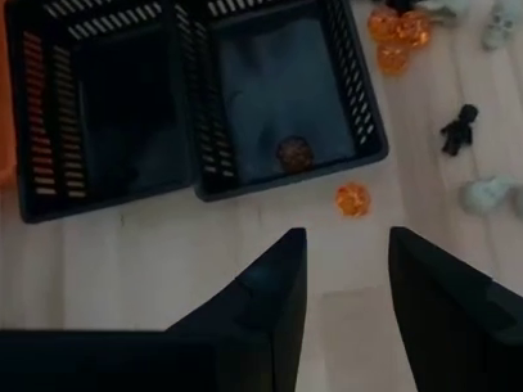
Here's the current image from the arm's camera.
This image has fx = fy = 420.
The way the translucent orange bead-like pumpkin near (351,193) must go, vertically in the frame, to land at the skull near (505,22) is up.
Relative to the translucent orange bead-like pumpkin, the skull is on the right in the image.
